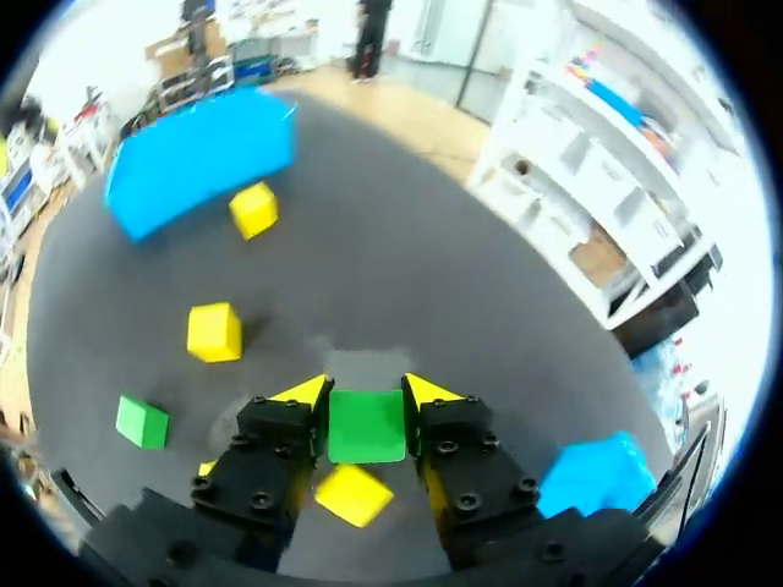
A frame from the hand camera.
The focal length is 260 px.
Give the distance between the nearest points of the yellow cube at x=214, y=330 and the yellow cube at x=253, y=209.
0.083 metres

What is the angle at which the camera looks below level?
59 degrees

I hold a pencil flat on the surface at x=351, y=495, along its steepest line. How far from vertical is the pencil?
88 degrees

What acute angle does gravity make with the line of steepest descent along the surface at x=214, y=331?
86 degrees

